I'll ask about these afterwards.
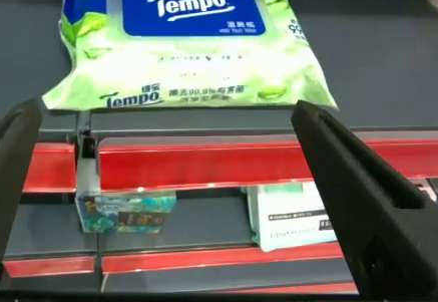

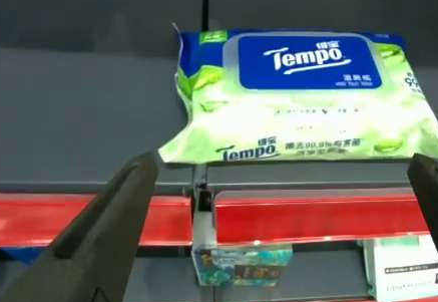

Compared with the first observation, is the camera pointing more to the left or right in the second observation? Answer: Left
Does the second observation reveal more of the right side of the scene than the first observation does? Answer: No
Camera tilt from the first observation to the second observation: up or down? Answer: Up
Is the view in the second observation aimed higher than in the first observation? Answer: Yes
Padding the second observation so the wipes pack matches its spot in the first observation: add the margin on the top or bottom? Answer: Bottom
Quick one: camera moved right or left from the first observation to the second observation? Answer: Left
